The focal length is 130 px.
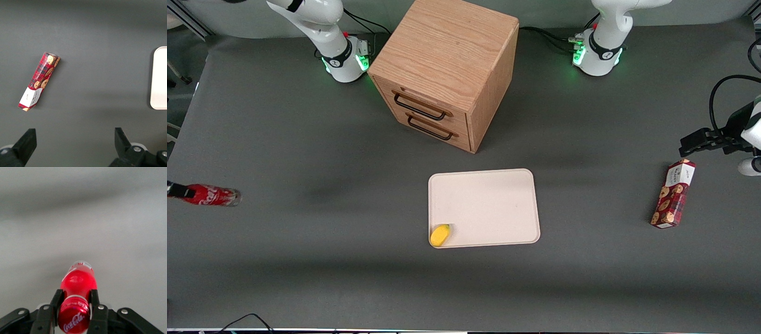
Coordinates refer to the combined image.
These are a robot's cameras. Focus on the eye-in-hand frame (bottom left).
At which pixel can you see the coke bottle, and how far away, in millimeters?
(77, 287), 144 millimeters

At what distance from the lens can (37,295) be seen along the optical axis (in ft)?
1.860

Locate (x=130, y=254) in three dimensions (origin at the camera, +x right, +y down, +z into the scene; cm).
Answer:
(19.2, 1.8, 54.3)

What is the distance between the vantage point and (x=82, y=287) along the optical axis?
144 mm

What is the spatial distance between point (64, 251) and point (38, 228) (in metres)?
0.135

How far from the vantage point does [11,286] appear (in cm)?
55.7

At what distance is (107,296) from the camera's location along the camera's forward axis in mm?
575

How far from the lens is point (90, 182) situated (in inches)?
19.19

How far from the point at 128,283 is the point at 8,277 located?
50.0cm

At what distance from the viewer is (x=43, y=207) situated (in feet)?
1.644

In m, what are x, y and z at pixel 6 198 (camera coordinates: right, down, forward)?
(-0.287, -0.192, 0.493)

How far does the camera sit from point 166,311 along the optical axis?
1.958 ft

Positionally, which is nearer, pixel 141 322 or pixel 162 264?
pixel 141 322

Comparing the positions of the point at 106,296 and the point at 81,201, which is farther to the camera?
the point at 106,296

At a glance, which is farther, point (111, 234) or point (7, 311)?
point (7, 311)

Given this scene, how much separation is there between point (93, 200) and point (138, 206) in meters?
0.173

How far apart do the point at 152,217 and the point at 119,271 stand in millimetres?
254

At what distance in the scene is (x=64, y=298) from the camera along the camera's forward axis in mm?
144
